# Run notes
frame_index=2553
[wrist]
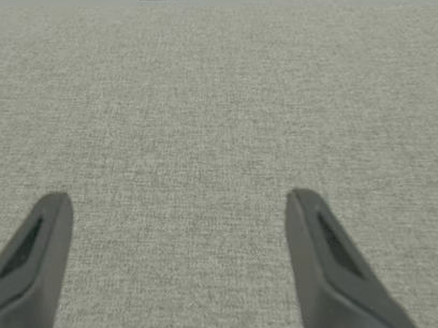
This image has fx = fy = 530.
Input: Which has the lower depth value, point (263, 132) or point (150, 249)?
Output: Point (150, 249)
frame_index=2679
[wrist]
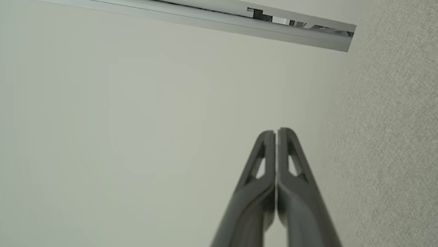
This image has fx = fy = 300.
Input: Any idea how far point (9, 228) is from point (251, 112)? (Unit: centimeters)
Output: 81.5 cm
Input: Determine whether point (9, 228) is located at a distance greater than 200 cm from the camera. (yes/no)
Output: No
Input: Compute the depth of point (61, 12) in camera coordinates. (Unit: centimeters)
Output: 68.4 cm
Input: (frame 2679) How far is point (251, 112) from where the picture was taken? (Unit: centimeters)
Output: 76.1 cm
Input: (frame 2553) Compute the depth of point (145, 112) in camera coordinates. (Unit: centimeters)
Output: 24.3 cm
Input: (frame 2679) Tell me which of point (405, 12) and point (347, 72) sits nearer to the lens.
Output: Point (405, 12)
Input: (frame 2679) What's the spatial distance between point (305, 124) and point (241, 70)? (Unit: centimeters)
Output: 21.8 cm
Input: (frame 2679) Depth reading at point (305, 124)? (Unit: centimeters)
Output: 75.8 cm
